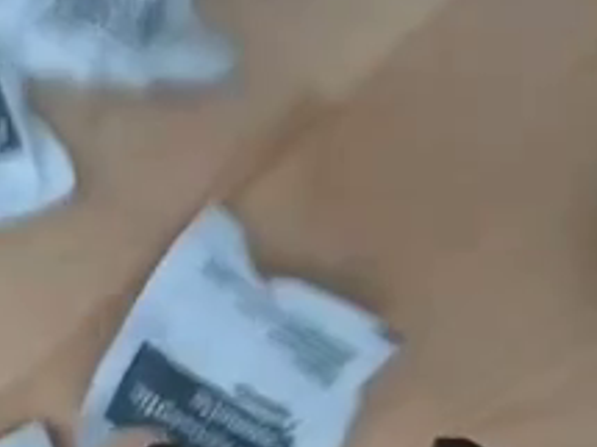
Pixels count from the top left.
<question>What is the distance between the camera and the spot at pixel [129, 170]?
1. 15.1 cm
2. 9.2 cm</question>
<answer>1</answer>
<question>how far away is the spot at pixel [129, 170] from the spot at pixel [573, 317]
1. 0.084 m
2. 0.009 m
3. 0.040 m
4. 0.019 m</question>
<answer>1</answer>
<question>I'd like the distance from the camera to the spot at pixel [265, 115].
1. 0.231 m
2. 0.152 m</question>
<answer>2</answer>
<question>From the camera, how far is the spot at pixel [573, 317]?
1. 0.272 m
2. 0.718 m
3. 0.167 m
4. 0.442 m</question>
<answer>3</answer>
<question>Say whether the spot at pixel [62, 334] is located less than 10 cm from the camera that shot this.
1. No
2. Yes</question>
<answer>1</answer>
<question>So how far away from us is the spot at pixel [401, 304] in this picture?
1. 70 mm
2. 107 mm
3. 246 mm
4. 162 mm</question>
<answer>4</answer>
